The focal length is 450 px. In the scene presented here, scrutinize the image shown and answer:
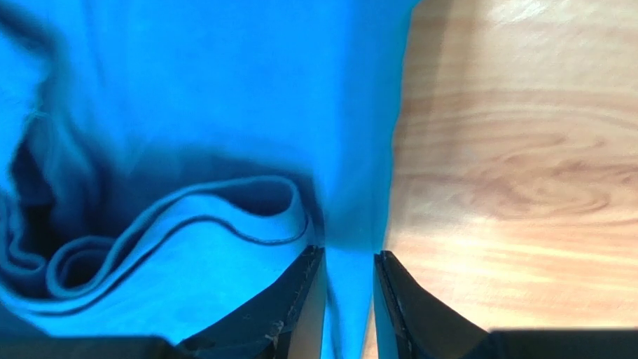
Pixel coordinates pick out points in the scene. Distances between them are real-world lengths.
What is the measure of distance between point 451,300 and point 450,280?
1.4 cm

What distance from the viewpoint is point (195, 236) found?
0.491 ft

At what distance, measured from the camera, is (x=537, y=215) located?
14.1cm

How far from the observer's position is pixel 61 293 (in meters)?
0.173

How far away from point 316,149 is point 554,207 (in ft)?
0.253

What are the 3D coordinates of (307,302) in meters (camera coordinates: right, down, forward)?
(-0.003, 0.032, 0.115)

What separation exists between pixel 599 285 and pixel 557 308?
0.78 inches

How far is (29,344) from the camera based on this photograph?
0.035m

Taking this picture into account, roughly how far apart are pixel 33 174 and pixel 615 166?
0.621 feet

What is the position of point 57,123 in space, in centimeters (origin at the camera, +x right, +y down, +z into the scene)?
(-8.3, -1.8, 15.1)

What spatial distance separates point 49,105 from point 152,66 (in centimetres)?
4.2

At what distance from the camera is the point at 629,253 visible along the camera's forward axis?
0.144 meters

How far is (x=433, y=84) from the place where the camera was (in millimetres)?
120

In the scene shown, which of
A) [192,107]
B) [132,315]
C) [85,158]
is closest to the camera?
[192,107]

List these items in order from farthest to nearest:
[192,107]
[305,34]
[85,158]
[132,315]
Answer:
[132,315] → [85,158] → [192,107] → [305,34]

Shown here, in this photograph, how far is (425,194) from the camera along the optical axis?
14.5cm

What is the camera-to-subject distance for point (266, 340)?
0.075m

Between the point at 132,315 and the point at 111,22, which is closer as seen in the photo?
the point at 111,22

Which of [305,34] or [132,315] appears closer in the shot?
[305,34]

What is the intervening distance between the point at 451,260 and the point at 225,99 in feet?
0.318

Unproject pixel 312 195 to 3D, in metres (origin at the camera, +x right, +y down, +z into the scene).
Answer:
(-0.002, 0.005, 0.147)

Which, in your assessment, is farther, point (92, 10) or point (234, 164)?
point (234, 164)

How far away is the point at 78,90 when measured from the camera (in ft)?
0.467
